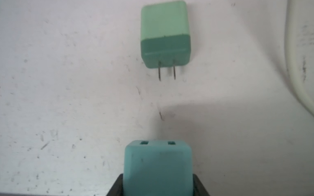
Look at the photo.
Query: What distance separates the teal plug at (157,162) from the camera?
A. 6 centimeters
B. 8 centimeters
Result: B.
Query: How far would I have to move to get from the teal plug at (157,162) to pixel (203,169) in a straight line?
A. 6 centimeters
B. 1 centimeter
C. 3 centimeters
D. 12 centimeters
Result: A.
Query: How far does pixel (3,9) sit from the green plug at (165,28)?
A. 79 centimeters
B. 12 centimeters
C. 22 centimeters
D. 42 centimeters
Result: C.
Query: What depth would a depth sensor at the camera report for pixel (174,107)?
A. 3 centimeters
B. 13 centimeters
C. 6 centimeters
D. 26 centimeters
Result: B.
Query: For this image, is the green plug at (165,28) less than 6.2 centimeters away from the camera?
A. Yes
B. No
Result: B.
